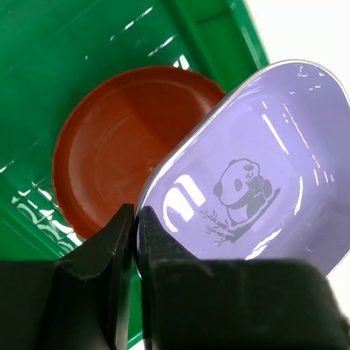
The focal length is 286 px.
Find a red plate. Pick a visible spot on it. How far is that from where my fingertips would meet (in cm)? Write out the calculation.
Where the fingertips would meet: at (136, 210), depth ~ 14.9 cm
Red plate: at (106, 146), depth ~ 24.5 cm
Ahead = object depth - fingertip depth = 24.5 - 14.9 = 9.6 cm
Right of the fingertips ~ -3.0 cm
Down from the fingertips ~ -4.4 cm
Straight-line distance = sqrt(ahead**2 + right**2 + down**2) = sqrt(9.6**2 + (-3.0)**2 + (-4.4)**2) = 11.0 cm
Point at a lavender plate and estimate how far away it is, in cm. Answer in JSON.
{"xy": [262, 168], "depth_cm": 17.2}
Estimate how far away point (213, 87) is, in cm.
23.7
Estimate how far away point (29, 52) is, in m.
0.211
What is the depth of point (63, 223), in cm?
26.5
